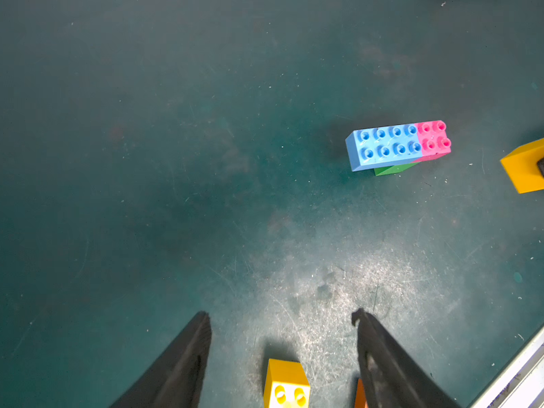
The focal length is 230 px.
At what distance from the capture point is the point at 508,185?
27.1 cm

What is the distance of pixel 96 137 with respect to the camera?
0.238 meters

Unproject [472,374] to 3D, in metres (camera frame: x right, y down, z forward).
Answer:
(0.211, 0.167, 0.233)

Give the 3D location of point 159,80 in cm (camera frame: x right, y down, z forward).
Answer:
(-12.2, -12.7, 25.4)

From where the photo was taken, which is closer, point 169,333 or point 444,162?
point 169,333

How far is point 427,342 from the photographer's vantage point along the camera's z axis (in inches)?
9.20

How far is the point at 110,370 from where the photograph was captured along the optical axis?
8.17 inches

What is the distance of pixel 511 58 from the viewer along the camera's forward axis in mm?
303

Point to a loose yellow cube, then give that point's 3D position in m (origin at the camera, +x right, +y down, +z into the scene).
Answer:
(286, 385), at (0.012, 0.134, 0.182)

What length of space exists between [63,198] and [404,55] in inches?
16.39

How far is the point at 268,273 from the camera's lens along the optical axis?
0.758 ft

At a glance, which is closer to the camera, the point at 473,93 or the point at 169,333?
the point at 169,333

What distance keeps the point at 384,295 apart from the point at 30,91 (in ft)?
1.354

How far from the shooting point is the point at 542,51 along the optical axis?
0.311 metres

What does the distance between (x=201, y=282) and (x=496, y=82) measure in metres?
0.445

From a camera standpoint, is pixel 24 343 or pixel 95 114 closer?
pixel 24 343

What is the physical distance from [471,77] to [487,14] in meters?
0.112

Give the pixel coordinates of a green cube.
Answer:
(396, 168)

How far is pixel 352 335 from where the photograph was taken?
229 mm
